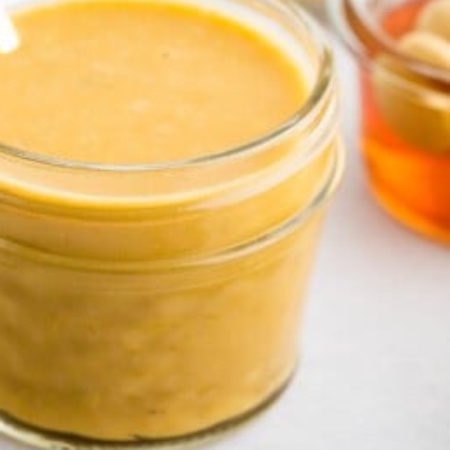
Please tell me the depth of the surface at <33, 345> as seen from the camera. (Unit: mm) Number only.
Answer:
428
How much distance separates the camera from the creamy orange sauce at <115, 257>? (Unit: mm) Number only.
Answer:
413
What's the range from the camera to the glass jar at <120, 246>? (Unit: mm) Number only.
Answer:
412
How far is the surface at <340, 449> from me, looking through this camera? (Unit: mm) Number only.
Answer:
443
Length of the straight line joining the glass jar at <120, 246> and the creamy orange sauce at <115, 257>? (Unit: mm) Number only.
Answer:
2
